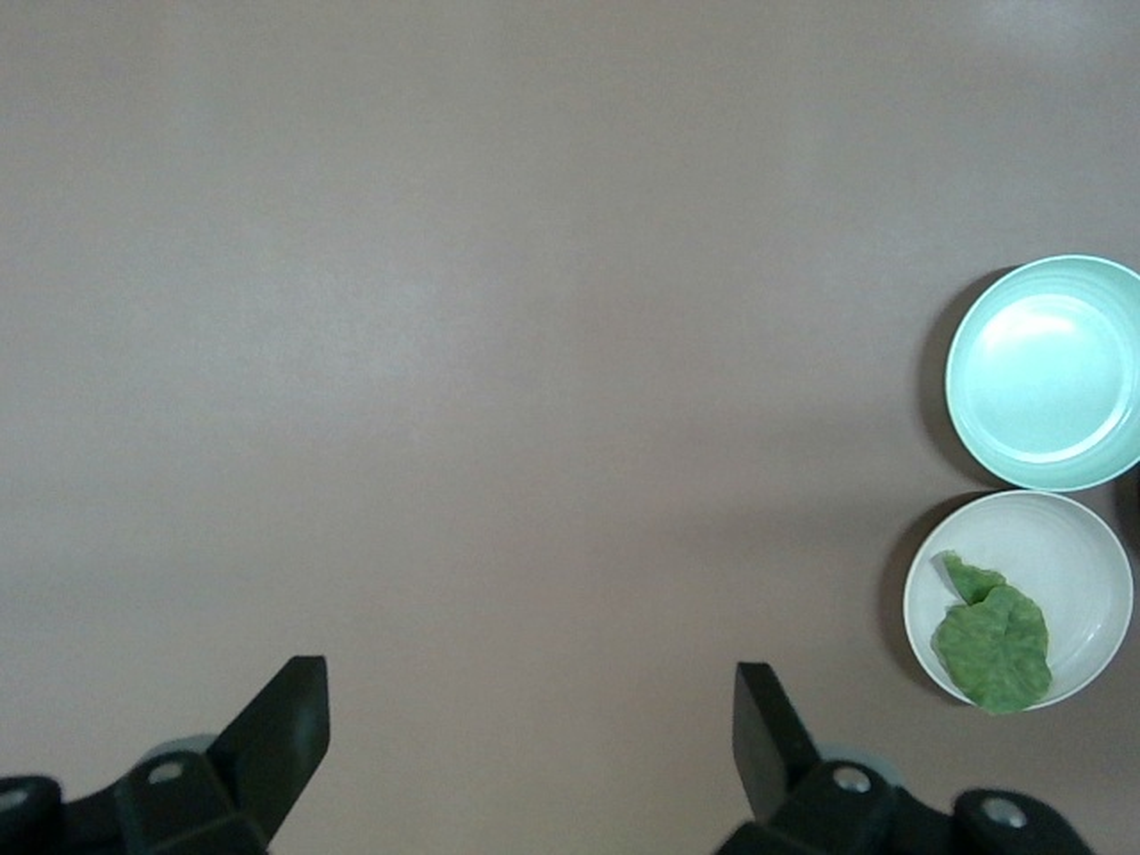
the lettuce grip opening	98 mm
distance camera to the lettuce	606 mm
